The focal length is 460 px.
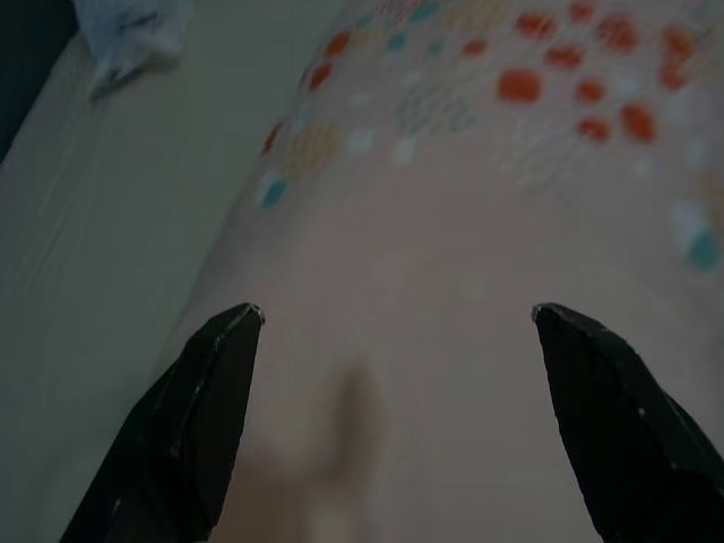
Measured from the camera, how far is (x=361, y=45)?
428 mm

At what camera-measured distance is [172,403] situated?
0.07 m

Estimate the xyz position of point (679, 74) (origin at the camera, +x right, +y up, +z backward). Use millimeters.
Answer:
(232, 145, -346)

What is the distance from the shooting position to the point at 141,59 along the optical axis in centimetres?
68.2

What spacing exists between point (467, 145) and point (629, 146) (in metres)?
0.10

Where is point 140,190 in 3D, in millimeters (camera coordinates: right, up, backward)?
(-269, 97, -567)

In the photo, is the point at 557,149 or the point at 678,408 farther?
the point at 557,149

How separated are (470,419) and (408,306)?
68mm

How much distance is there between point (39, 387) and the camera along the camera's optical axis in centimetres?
44.4

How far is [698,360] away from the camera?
23.5cm

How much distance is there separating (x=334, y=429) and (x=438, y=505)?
60mm

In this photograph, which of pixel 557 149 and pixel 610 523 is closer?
pixel 610 523

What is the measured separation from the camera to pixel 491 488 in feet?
0.68

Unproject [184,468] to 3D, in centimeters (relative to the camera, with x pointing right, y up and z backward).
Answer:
(-2.7, -3.0, -7.1)

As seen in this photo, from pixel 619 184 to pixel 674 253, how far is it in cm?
5.3

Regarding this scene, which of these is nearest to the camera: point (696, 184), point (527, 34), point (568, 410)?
point (568, 410)

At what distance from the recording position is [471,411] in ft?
0.74

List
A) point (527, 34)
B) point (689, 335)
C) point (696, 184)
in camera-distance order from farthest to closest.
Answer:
1. point (527, 34)
2. point (696, 184)
3. point (689, 335)

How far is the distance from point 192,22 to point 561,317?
0.82 metres

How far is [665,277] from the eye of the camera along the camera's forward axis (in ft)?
0.85

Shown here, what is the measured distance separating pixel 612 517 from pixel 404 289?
0.19 m

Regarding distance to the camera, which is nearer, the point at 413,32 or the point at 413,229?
the point at 413,229

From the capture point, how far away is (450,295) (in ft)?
0.86
